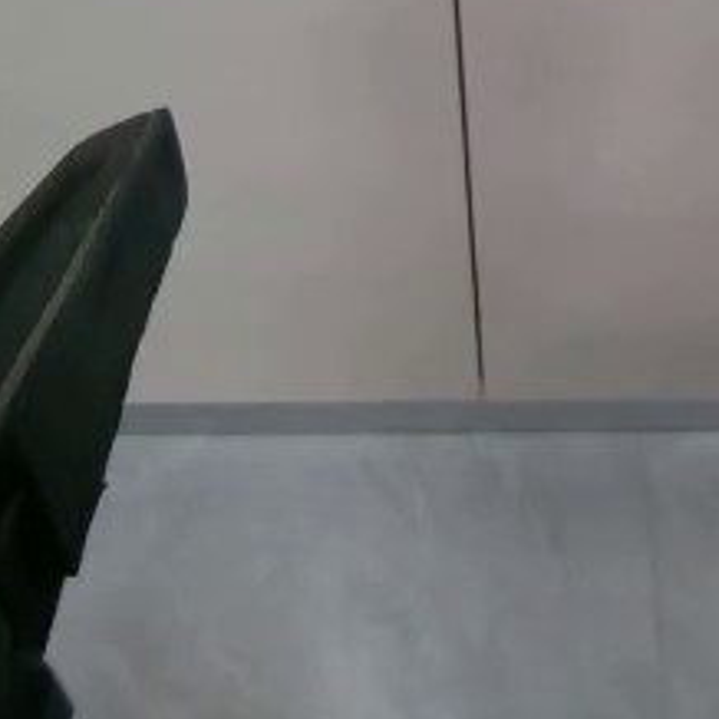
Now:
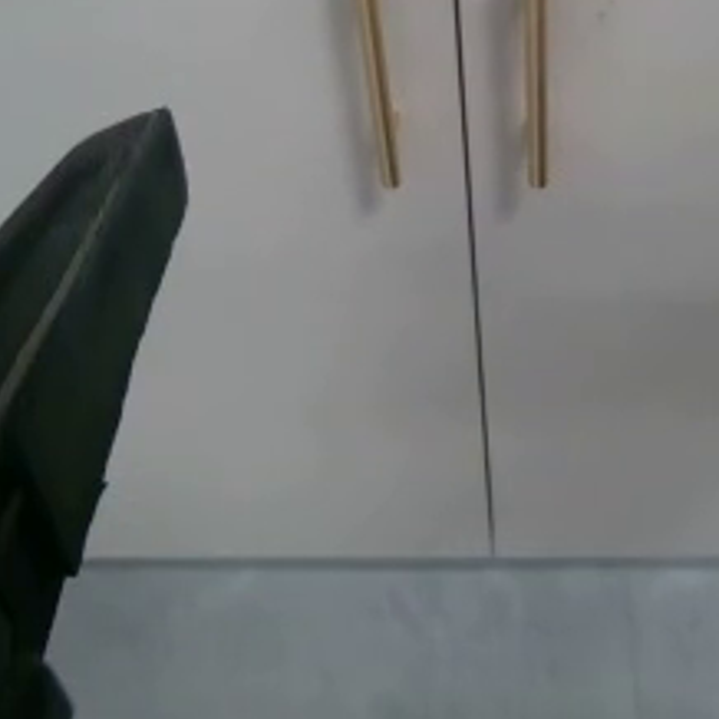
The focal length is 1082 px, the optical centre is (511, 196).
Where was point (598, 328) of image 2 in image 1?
[610, 53]
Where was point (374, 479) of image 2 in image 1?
[339, 287]
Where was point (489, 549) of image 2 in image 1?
[477, 391]
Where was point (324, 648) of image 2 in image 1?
[288, 521]
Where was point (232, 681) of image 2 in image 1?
[178, 557]
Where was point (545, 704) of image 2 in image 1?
[546, 580]
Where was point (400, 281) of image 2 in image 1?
out of view
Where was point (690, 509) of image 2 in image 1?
out of view
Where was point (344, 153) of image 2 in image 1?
out of view
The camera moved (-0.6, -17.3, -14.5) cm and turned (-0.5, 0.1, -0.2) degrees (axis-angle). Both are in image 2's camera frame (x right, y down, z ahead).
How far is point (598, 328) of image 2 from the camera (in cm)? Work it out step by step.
Same point in image 1: (610, 53)
Lens distortion: small
With the camera's turn undone = (610, 53) rotated by (0.5, -0.1, 0.2) degrees = (609, 44)
Shift in y = 44 - 328 = -284 px
Pixels from centre = 44 - 196 = -152 px
Depth = (focal length * move down - pixels from centre * move ahead) / shift = (1082 * (-17.3) - (-152) * (-14.5)) / (-284) = (-18718.6 - 2204) / (-284) = -20922.6 / (-284) = 73.7 cm
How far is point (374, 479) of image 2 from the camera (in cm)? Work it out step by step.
Same point in image 1: (339, 287)
Lens distortion: small
With the camera's turn undone = (339, 287) rotated by (0.5, -0.1, 0.2) degrees = (337, 277)
Shift in y = 277 - 479 = -202 px
Pixels from centre = 277 - 196 = 81 px
Depth = (focal length * move down - pixels from centre * move ahead) / shift = (1082 * (-17.3) - 81 * (-14.5)) / (-202) = (-18718.6 - (-1174.5)) / (-202) = -17544.1 / (-202) = 86.9 cm
